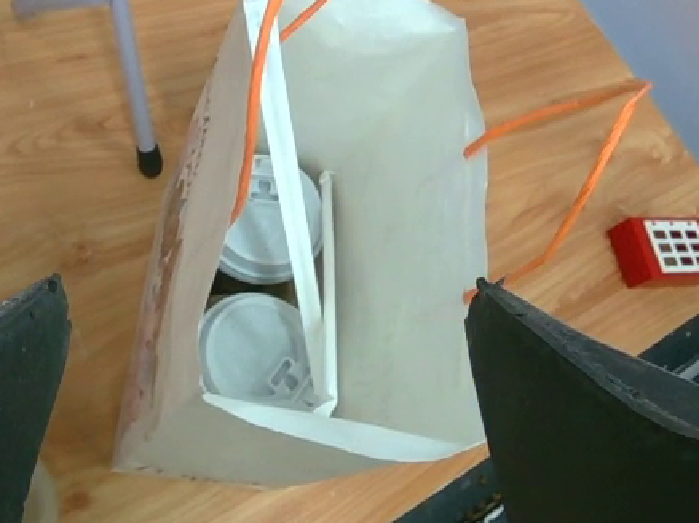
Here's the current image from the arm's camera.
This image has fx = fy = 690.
- TCP lateral offset to the round white lid seen at (254,260) (cm; count right as positive): -1.2
- distance, fingertips to the paper bag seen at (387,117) (cm): 27.8
